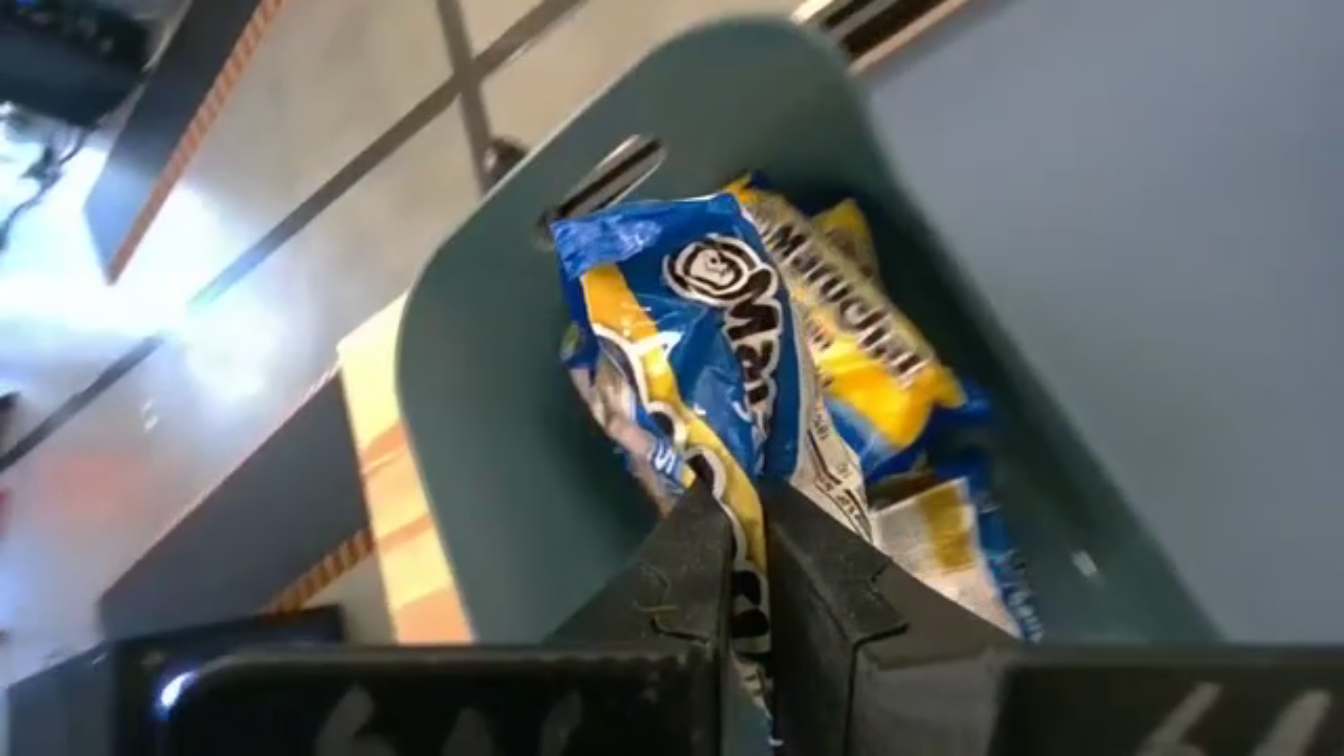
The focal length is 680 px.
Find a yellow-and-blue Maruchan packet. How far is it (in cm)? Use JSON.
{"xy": [687, 360], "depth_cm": 10.4}
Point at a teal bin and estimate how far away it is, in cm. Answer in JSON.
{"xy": [740, 93], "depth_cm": 21.4}
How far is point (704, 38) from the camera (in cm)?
19.9
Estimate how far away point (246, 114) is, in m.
2.325
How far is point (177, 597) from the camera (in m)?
2.268
